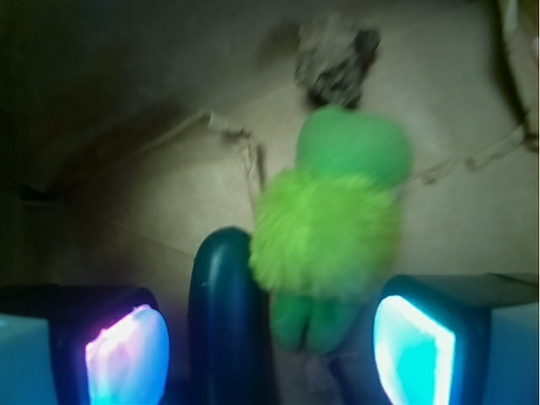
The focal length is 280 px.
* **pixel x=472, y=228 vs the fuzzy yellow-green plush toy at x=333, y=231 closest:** the fuzzy yellow-green plush toy at x=333, y=231
